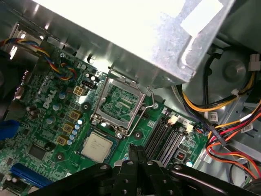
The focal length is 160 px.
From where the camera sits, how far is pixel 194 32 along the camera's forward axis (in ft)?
0.195

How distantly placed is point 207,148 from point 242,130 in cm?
4.2

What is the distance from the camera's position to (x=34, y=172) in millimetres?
213

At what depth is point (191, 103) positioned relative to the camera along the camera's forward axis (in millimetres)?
174

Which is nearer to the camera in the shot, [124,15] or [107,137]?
[124,15]

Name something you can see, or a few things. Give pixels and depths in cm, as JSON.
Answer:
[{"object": "cpu", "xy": [96, 146], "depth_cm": 20.2}, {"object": "green motherboard", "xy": [44, 122], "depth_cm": 21.0}]

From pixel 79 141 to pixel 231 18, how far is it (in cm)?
21.9

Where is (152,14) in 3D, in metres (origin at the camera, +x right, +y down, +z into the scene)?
(0.008, -0.032, 0.060)

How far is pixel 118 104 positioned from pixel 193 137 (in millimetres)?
103

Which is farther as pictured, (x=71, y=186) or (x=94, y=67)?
(x=94, y=67)

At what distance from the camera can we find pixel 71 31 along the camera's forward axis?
87mm

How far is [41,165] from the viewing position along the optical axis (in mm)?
213

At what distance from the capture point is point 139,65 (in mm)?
79

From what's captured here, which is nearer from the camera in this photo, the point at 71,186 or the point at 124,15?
the point at 124,15

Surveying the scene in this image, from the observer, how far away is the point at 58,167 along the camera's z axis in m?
0.212

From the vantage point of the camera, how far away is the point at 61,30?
108 mm

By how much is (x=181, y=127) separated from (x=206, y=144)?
0.108 feet

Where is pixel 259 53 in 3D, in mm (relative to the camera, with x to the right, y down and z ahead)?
(154, -57, 191)
